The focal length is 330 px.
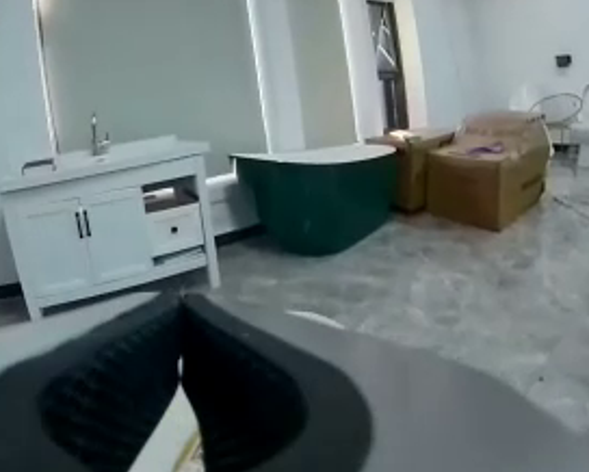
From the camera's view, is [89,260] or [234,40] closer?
[89,260]

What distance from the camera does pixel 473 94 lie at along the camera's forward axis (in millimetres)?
3399

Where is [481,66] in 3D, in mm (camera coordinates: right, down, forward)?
(2206, -1701, 3348)

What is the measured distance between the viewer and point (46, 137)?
4.356 ft

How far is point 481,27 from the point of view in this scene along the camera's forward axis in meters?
3.157

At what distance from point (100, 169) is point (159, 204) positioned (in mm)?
341

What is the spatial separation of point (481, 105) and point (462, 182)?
212.2 centimetres

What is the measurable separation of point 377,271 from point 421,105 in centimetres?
197.2

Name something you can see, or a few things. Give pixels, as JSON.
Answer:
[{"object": "book", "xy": [182, 468]}]

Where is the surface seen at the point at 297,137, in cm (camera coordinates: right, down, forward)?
(4.2, -66.8, 225.2)

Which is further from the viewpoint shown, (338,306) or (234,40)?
(234,40)

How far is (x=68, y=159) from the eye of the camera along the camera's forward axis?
128.1cm

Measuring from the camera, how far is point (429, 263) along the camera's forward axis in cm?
179.8

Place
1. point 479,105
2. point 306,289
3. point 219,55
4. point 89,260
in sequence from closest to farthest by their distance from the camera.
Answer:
point 89,260
point 306,289
point 219,55
point 479,105

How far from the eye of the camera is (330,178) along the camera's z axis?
167.8 cm

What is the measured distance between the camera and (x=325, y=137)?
2542mm

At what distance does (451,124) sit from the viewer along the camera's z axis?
3.243 meters

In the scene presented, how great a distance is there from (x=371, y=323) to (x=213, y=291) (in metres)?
0.754
